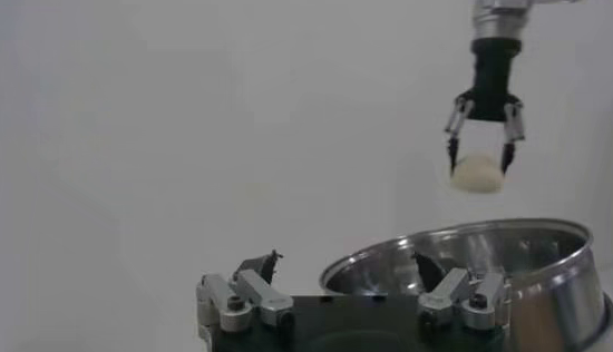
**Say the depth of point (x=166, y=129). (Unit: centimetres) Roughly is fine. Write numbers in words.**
sixty-five centimetres

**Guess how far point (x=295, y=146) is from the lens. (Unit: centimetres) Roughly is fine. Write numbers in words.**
sixty-nine centimetres

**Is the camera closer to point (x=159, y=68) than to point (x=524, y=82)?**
yes

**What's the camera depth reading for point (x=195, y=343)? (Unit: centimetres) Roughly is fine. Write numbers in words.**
sixty-seven centimetres

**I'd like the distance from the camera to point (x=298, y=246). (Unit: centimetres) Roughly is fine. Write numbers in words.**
seventy centimetres

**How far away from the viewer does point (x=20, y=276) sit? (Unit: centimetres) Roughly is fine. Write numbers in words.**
sixty-three centimetres

